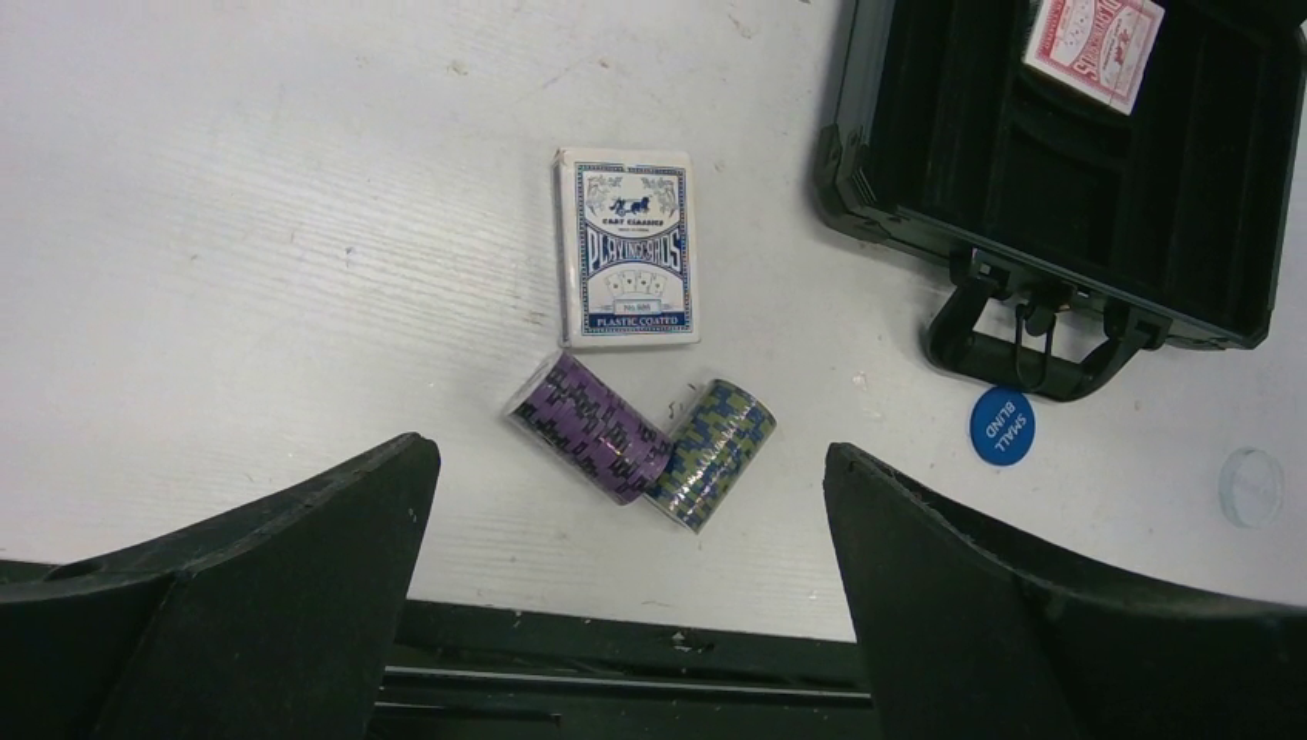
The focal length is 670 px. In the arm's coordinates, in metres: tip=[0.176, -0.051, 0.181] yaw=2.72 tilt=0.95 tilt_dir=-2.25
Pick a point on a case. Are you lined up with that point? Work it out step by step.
Case: pixel (1087, 208)
Where the gripper would land, going straight down: (527, 423)
Gap right in the picture ≈ 0.354 m
Gap up in the picture ≈ 0.132 m
Picture right, in the arm's axes = (cos(yaw), sin(yaw)) = (cos(2.72), sin(2.72)) = (-0.912, 0.409)
Picture up, in the arm's axes = (-sin(yaw), cos(yaw)) = (-0.409, -0.912)
Move = gap right × picture right + gap up × picture up = 0.354 × (-0.912, 0.409) + 0.132 × (-0.409, -0.912) = (-0.377, 0.024) m
Target = tip + move = (0.176, -0.051) + (-0.377, 0.024) = (-0.201, -0.027) m
Length of the move = √((-0.377)² + 0.024²) = 0.378 m
Lined up (within 0.02 m)? 0.378 ≥ 0.02, so no
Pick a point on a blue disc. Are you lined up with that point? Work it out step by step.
Blue disc: pixel (1001, 415)
Where the gripper would land, going straight down: (527, 423)
Gap right in the picture ≈ 0.294 m
Gap up in the picture ≈ 0.001 m
Picture right, in the arm's axes = (cos(yaw), sin(yaw)) = (cos(2.72), sin(2.72)) = (-0.912, 0.409)
Picture up, in the arm's axes = (-sin(yaw), cos(yaw)) = (-0.409, -0.912)
Move = gap right × picture right + gap up × picture up = 0.294 × (-0.912, 0.409) + 0.001 × (-0.409, -0.912) = (-0.269, 0.119) m
Target = tip + move = (0.176, -0.051) + (-0.269, 0.119) = (-0.093, 0.068) m
Length of the move = √((-0.269)² + 0.119²) = 0.294 m
Lined up (within 0.02 m)? 0.294 ≥ 0.02, so no
